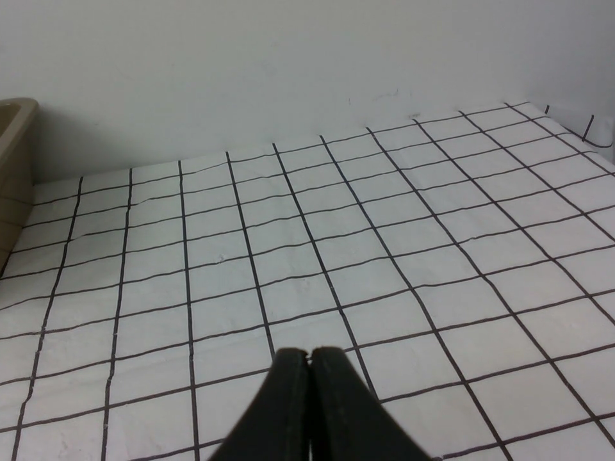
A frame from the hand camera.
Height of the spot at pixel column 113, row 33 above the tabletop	13 centimetres
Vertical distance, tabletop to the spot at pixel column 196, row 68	9 centimetres
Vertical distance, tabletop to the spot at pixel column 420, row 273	0 centimetres
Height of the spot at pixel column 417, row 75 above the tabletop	5 centimetres
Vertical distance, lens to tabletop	25 centimetres
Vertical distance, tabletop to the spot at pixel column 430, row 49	7 centimetres
